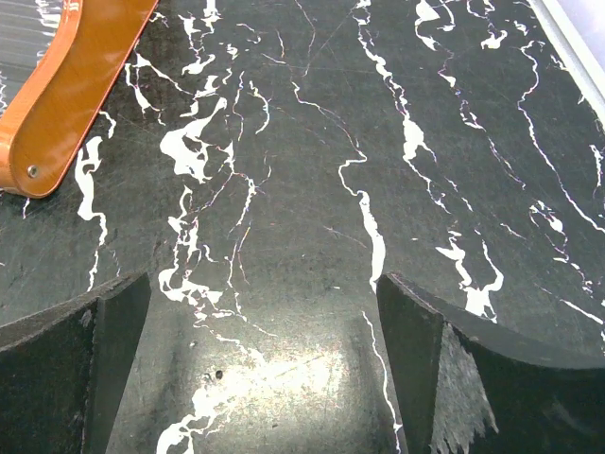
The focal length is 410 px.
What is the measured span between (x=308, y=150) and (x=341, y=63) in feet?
0.235

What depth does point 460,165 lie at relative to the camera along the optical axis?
0.228 m

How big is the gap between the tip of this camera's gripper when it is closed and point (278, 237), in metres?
0.056

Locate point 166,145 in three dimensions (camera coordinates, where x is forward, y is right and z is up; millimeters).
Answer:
(225, -76, 46)

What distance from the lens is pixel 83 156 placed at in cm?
21.9

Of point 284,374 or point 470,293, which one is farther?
point 470,293

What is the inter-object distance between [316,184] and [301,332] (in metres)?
0.078

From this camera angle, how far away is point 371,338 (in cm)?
18.3

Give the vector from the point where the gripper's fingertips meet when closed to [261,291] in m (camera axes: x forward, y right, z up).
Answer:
(0.042, -0.004, -0.011)

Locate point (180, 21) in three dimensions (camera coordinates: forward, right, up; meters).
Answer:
(0.272, -0.083, 0.139)

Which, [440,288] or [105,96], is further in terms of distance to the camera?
[105,96]

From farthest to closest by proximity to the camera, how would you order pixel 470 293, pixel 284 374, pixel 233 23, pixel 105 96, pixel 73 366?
pixel 233 23, pixel 105 96, pixel 470 293, pixel 284 374, pixel 73 366

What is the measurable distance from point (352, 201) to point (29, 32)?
0.776ft

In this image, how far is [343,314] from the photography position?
0.614 ft

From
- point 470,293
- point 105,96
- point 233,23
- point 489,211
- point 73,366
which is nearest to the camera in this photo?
point 73,366

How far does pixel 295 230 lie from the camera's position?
0.205 meters

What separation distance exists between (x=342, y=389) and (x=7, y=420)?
0.425 ft

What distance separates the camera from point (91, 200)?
0.679 feet

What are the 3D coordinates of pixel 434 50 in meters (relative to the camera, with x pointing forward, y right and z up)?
(0.269, 0.085, 0.114)

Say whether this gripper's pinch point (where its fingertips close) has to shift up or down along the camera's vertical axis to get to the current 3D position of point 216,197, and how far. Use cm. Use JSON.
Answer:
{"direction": "up", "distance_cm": 3.5}

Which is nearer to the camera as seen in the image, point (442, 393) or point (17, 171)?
point (442, 393)

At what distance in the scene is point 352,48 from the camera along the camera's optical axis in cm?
26.7

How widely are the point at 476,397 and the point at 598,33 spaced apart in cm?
31.4

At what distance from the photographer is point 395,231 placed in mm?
208

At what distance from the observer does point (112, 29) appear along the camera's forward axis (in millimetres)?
231

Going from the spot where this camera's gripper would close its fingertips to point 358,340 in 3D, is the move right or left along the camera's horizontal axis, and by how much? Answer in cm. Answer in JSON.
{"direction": "right", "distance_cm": 4.0}

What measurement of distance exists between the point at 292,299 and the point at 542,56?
23.0 cm
